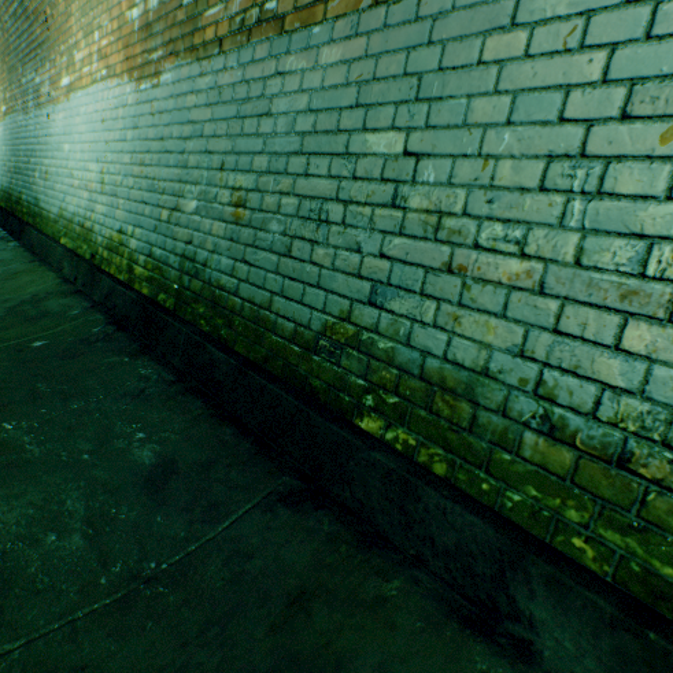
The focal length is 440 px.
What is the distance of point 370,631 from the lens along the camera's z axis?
1.16 m

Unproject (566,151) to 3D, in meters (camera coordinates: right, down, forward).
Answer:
(0.63, -0.50, 1.16)

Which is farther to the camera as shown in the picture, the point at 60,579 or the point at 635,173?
the point at 60,579

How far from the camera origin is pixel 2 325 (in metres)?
3.46

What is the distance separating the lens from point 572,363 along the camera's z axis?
3.71ft

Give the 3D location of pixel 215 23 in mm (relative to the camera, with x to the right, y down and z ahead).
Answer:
(-700, -1837, 2614)

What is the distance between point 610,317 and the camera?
42.1 inches

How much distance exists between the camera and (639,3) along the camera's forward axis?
1036mm

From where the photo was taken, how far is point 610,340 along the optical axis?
1.07 m

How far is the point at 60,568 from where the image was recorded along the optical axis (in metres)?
1.43

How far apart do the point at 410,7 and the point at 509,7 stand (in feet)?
1.38

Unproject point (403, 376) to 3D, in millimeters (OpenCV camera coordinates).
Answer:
(242, 140, 1543)

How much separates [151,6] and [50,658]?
3.97 m

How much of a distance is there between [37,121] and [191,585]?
737cm

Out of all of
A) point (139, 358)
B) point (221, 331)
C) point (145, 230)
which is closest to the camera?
point (221, 331)

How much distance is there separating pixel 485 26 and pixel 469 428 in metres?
1.25

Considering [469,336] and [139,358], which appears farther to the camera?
[139,358]

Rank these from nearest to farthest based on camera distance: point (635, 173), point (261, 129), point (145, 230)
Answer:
point (635, 173), point (261, 129), point (145, 230)

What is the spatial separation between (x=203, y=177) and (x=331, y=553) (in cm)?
226

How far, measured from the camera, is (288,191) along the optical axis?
2074 millimetres

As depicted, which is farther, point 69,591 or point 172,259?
point 172,259

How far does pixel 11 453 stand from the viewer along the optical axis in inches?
77.7

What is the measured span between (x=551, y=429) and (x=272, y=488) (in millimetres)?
998
